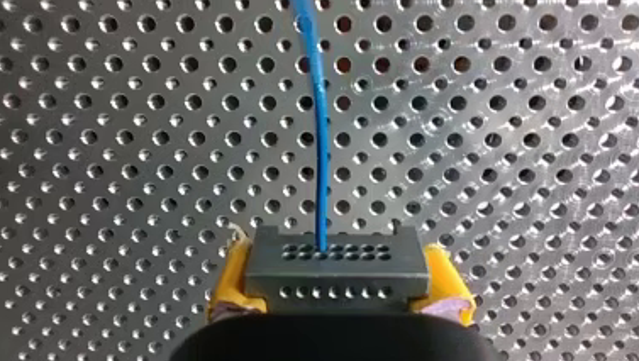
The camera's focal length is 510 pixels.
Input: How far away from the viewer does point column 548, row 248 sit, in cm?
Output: 29.2 centimetres.
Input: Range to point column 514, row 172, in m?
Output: 0.278 metres.
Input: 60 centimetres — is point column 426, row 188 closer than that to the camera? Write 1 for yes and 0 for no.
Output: 1
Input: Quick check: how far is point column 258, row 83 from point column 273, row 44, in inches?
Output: 0.9 inches.
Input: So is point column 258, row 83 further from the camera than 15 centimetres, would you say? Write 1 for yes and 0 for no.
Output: 1
